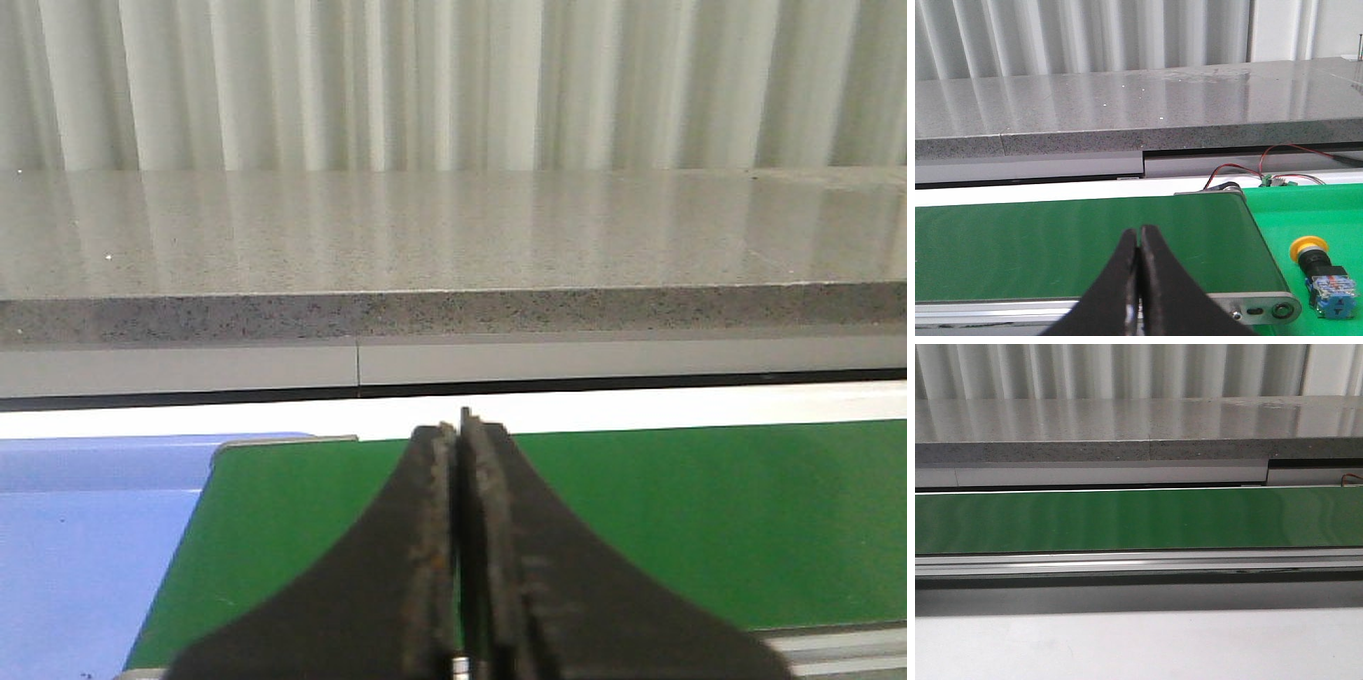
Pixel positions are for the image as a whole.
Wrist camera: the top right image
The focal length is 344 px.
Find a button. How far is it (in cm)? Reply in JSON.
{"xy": [1322, 270], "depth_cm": 32.5}
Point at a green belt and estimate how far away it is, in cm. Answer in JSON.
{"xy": [1055, 238], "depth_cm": 33.3}
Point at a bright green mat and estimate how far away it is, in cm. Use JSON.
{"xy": [1321, 210], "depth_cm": 46.0}
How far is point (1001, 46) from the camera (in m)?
0.993
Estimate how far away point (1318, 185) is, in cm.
46.8
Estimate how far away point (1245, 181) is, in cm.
55.6
